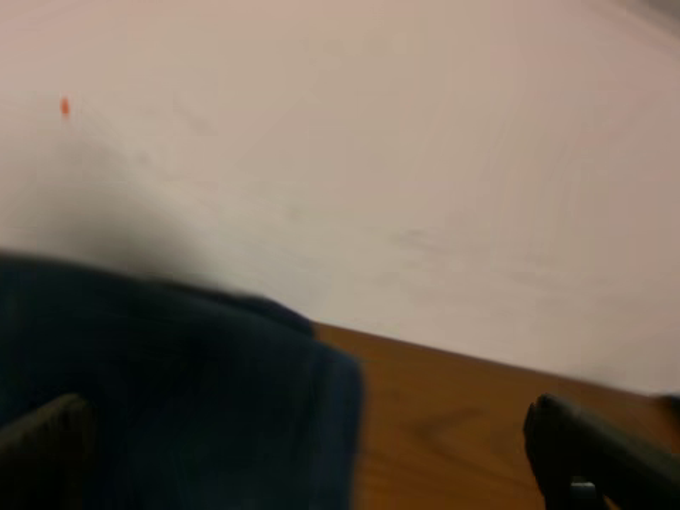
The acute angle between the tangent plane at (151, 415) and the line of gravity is 75 degrees.
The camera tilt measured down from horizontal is 41 degrees.
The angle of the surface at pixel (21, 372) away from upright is 69 degrees.
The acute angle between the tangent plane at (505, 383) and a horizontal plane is 0 degrees.
